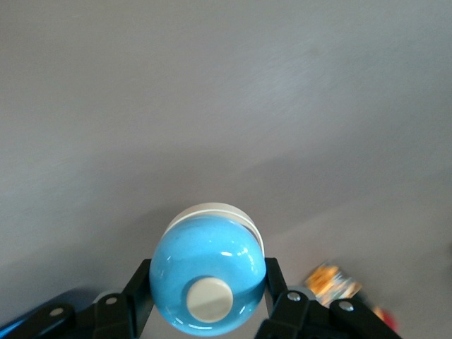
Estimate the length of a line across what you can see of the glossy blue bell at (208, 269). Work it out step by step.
Physical size ≈ 5.5 cm
Edges: (150, 269), (265, 269)
Apparent size = 265 − 150 = 115 px
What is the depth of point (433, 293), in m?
0.265
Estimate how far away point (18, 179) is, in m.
0.224
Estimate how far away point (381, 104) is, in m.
0.236
